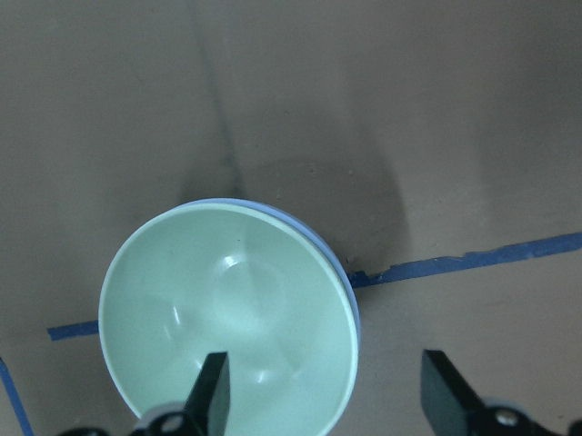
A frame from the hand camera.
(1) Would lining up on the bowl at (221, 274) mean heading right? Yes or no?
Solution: no
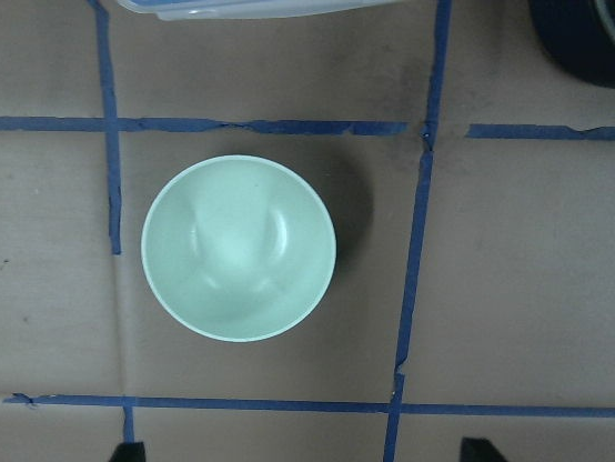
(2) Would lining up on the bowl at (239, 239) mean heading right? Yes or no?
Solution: no
